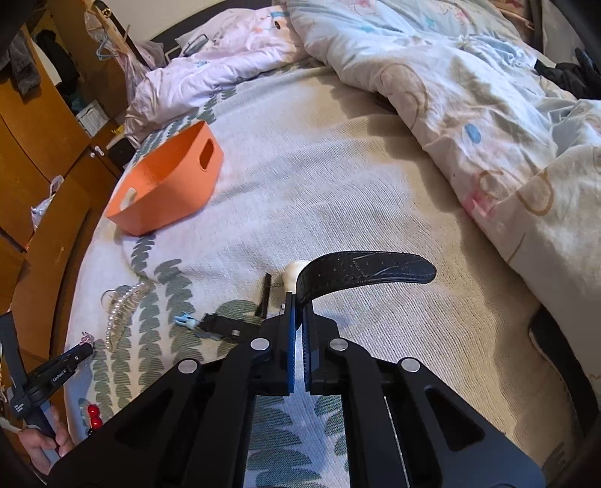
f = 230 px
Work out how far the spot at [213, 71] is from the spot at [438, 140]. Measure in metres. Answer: 0.645 metres
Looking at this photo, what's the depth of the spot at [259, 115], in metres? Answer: 0.397 metres
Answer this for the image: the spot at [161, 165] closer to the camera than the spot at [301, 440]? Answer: no
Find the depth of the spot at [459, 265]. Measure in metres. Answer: 0.150 metres
